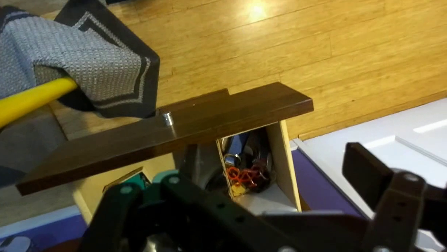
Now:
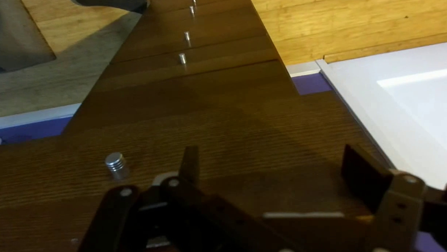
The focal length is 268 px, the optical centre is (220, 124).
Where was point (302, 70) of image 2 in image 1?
hidden
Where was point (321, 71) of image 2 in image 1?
[298, 147]
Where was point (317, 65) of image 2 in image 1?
[294, 143]
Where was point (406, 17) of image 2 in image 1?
[352, 100]
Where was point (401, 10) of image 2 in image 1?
[348, 96]
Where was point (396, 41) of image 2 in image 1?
[351, 118]
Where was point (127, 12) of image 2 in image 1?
[139, 119]
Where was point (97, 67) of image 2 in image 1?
hidden
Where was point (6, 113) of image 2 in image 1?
[24, 217]
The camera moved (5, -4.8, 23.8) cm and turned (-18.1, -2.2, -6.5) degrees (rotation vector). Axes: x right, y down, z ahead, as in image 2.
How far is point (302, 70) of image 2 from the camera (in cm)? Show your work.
Match in image 1: hidden, so can't triangulate
Estimated depth ≈ 120.1 cm
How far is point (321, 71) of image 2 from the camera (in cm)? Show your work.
Match in image 1: (298, 147)
Lens distortion: small
Without the rotation = (298, 147) rotated by (18.1, 2.2, 6.5) degrees = (313, 71)
Shift in x = 313 - 321 = -8 px, too small to triangulate
Estimated depth ≈ 118.4 cm
